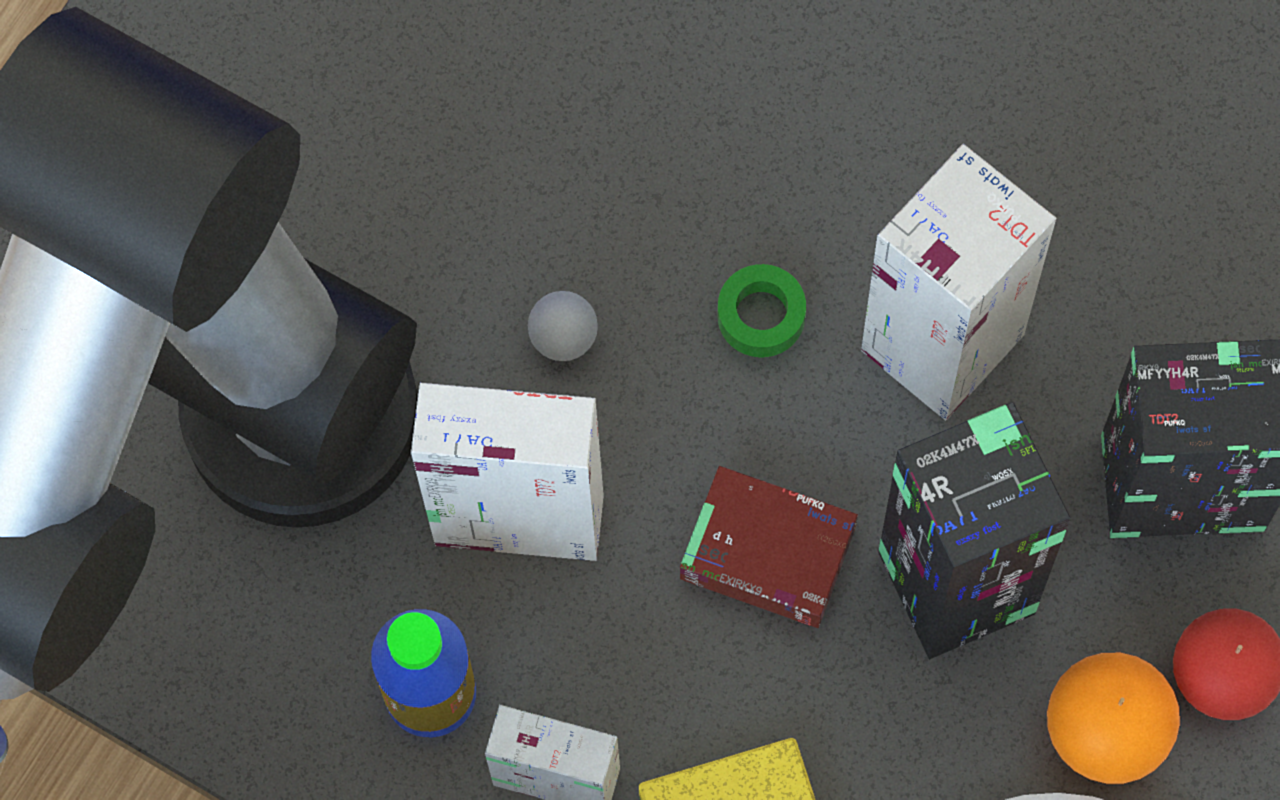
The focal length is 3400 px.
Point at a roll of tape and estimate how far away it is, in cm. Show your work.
Position in the image: (761, 283)
Endpoints: (762, 264), (762, 356)
Size in the image = 356 - 264 = 92 px
Physical size ~ 5.8 cm
Depth = focal length * physical size / size in the image = 3400 * 5.8 / 92 = 214.3 cm
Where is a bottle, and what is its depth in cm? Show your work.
Position in the image: (424, 672)
Endpoints: (380, 687), (468, 658)
Size in the image = sqrt((468 - 380)**2 + (687 - 658)**2) = 93 px
Physical size ~ 5.3 cm
Depth = focal length * physical size / size in the image = 3400 * 5.3 / 93 = 193.8 cm
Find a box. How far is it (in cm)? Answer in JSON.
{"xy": [1194, 440], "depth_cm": 190.4}
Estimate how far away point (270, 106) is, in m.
2.158
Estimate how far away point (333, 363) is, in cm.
191.7
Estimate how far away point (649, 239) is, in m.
2.125
